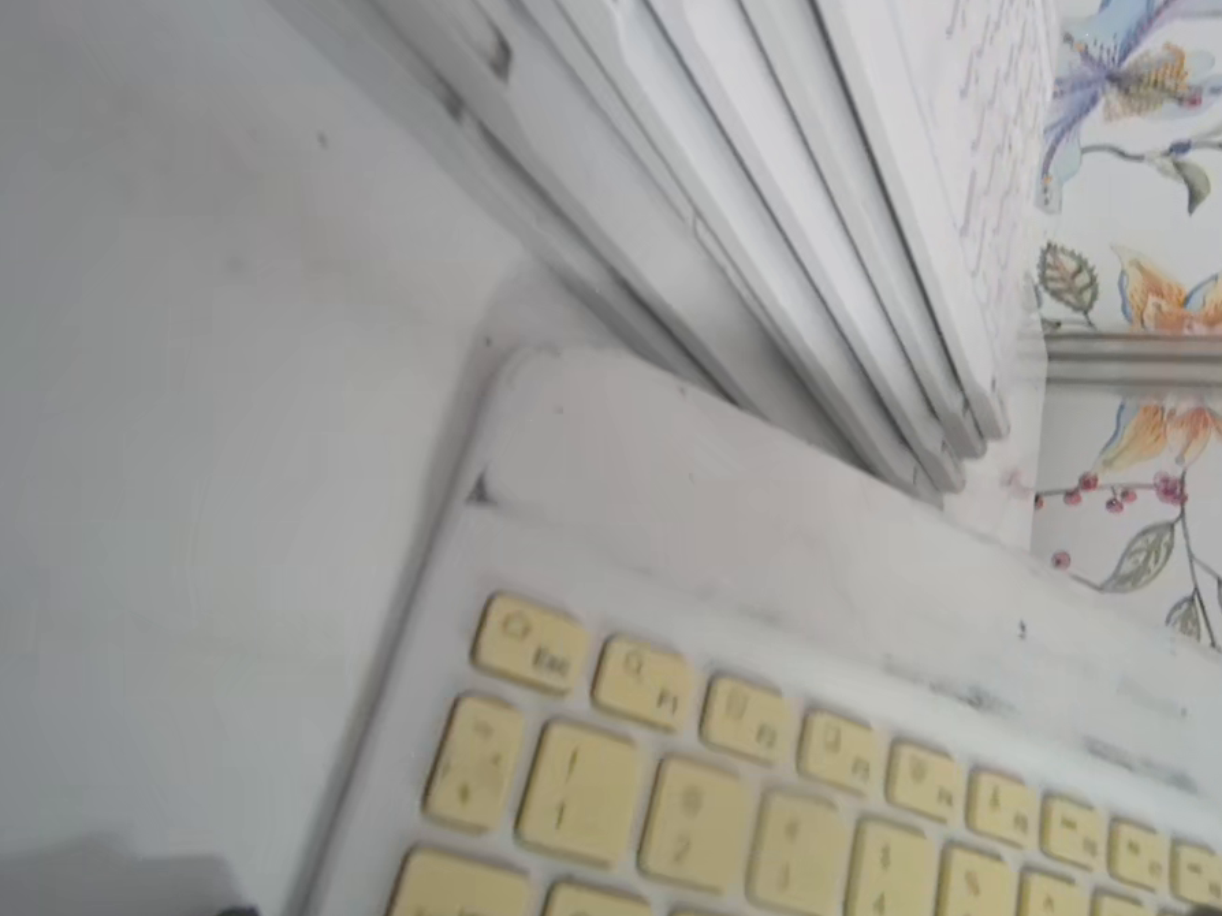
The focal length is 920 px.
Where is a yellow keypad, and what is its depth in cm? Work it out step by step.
Position in the image: (533, 647)
Opposite edges: (479, 626), (582, 661)
Size in the image = sqrt((582 - 479)^2 + (661 - 626)^2) = 109 px
Actual size ≈ 1.4 cm
Distance = focal length * actual size / size in the image = 920 * 1.4 / 109 = 11.8 cm
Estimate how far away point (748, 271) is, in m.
0.154
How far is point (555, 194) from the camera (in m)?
0.124
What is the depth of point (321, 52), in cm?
9.9
